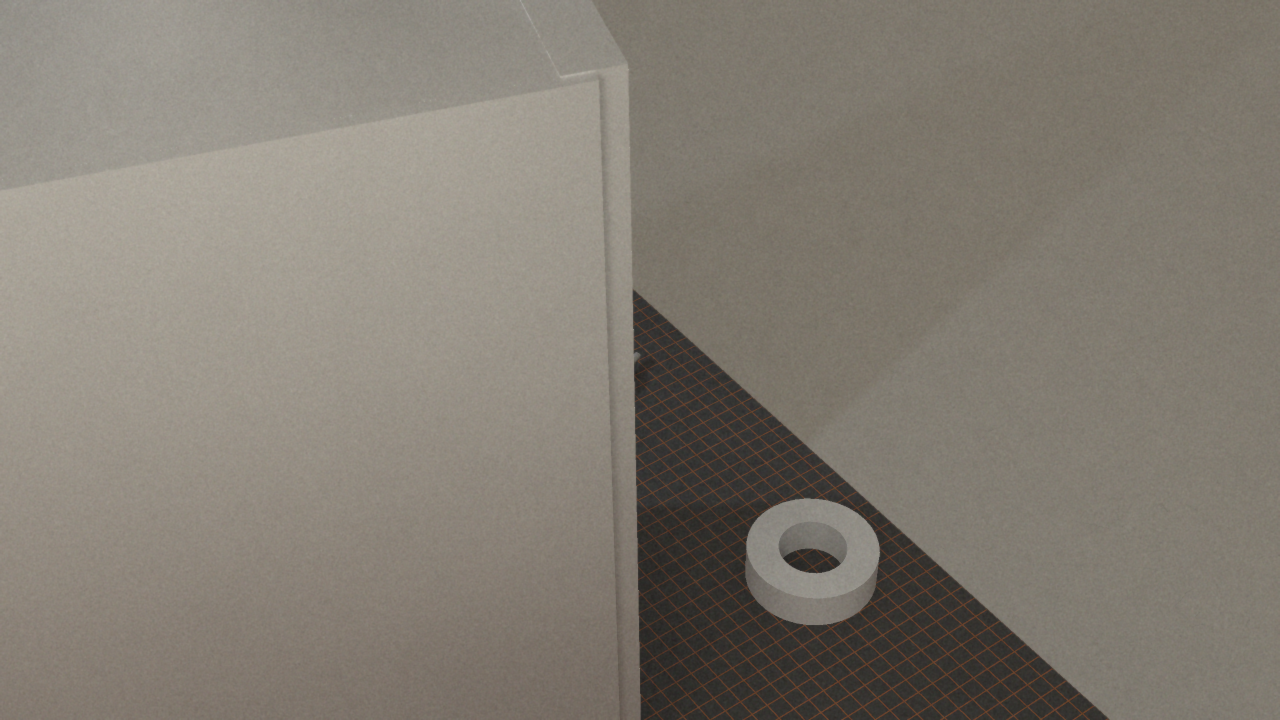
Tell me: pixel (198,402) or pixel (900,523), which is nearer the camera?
pixel (198,402)

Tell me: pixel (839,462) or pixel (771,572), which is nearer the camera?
pixel (771,572)

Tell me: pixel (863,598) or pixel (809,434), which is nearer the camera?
pixel (863,598)

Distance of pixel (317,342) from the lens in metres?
0.404

